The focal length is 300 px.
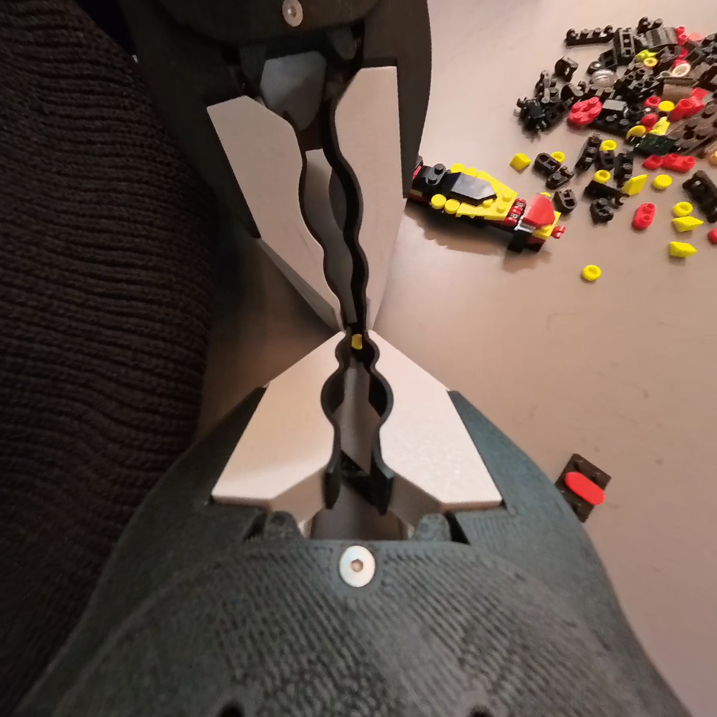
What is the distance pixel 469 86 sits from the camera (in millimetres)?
205

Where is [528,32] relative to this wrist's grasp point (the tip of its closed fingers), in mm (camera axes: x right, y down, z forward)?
(121, -218, 62)

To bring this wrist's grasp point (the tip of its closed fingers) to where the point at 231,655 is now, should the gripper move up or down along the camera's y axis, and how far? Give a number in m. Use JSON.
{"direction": "down", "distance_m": 0.055}

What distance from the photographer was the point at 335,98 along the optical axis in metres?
0.101

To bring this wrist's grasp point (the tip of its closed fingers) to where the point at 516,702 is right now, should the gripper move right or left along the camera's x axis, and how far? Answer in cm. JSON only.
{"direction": "right", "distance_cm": 2.0}

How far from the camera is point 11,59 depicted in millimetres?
118

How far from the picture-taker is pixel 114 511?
11.3cm

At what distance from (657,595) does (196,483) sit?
181 mm

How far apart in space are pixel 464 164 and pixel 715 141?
0.142 meters

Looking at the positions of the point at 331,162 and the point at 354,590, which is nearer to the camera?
the point at 354,590

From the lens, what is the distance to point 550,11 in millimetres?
218

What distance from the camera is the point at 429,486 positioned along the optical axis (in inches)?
2.61

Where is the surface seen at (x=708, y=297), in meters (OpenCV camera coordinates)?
(0.179, -0.031, 0.154)

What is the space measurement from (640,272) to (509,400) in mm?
102

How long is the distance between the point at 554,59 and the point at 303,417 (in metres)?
0.293

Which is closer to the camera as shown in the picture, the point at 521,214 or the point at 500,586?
the point at 500,586

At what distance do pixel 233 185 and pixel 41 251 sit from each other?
0.250 feet

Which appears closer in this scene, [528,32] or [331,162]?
[331,162]

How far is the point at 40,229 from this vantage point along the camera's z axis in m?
0.112

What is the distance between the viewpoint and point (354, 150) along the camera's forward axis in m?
0.109

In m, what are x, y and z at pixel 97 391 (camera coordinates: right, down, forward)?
(-0.098, 0.012, 0.113)

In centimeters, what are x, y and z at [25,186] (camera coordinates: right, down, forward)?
(-12.4, -6.4, 11.2)

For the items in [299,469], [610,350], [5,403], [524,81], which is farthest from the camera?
[524,81]

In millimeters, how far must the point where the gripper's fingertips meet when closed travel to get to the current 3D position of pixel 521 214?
109

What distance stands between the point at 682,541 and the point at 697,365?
0.267 ft

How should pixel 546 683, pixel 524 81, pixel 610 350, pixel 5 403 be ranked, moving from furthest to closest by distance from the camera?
pixel 524 81 → pixel 610 350 → pixel 5 403 → pixel 546 683

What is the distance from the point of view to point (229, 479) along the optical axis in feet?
0.222
